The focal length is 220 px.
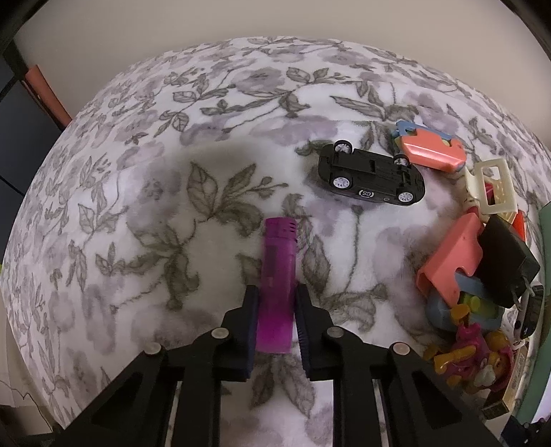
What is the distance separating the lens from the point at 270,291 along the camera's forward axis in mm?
118

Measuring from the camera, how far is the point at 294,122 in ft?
0.604

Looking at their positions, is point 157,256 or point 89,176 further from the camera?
point 89,176

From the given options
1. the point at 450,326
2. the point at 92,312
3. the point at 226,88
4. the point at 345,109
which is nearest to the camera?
the point at 450,326

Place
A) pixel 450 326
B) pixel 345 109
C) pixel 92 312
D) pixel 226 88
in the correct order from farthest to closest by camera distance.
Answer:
pixel 226 88
pixel 345 109
pixel 92 312
pixel 450 326

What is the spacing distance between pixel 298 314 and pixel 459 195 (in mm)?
167

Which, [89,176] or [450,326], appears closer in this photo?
[450,326]

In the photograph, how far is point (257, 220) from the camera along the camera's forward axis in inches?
5.77

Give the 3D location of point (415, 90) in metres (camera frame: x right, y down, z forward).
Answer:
(0.167, -0.162, 0.187)

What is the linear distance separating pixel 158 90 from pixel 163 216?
248 millimetres

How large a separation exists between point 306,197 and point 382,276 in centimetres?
7.2

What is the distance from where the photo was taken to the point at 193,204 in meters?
0.158

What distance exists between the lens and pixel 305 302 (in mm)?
101

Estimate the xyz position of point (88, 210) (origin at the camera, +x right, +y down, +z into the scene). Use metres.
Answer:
(-0.203, -0.018, 0.175)

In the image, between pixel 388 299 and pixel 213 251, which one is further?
pixel 213 251

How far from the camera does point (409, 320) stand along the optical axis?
0.356ft

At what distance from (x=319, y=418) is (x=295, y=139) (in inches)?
7.95

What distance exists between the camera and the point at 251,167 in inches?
6.53

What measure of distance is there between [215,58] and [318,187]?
12.28 inches

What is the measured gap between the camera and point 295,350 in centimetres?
11.0

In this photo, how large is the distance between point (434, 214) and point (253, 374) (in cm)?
16.7

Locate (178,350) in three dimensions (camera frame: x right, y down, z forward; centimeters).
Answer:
(-3.8, 4.8, 6.8)

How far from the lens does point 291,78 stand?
22.1 cm
